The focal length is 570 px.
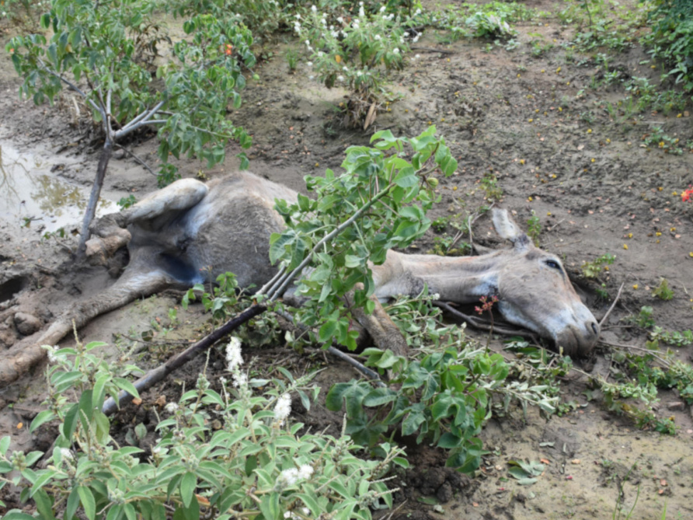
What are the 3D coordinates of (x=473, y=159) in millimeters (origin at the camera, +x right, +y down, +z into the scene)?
(1421, -1124, 6442)

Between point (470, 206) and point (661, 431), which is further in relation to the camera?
point (470, 206)

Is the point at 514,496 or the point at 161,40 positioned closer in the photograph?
the point at 514,496

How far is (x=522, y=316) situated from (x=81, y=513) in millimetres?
3114

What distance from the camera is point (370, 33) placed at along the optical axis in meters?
6.53

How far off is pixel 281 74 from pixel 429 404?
244 inches

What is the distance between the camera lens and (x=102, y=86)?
14.4 ft

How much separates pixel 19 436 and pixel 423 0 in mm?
8598

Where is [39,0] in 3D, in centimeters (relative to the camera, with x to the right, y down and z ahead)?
(-477, -403, 871)

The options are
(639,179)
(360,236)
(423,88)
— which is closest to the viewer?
(360,236)

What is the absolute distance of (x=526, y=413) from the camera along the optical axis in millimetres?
3591

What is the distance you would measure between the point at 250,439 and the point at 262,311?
1.53 metres

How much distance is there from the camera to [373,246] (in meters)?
2.75

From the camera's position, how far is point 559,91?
23.3ft

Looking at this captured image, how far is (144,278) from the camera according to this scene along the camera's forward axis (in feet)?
15.7

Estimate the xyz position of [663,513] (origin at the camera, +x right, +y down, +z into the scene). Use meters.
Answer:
(1.53, 1.22, 2.83)

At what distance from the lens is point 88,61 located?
4.13 m

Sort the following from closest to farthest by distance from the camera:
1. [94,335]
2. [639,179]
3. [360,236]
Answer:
1. [360,236]
2. [94,335]
3. [639,179]

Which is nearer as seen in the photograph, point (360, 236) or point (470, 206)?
point (360, 236)

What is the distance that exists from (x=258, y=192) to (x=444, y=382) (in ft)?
8.88

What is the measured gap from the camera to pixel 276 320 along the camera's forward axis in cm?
394

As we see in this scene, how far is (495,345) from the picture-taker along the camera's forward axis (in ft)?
14.2

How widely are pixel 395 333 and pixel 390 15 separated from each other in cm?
461
